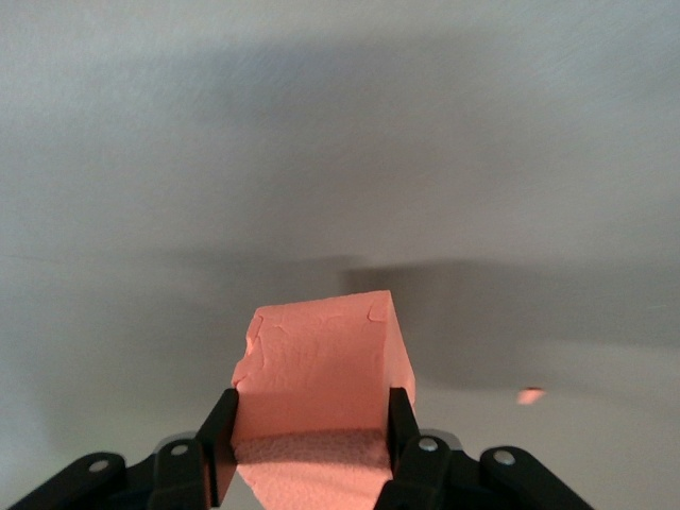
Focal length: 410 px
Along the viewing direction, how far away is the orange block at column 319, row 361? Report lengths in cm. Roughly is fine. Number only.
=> 15
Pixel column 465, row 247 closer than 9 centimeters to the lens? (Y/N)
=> N.
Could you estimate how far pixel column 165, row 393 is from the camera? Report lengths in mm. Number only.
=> 304
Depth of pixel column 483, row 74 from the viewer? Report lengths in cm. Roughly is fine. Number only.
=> 16
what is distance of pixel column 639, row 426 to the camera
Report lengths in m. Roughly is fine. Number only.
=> 0.22
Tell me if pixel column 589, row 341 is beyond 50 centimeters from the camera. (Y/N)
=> N.
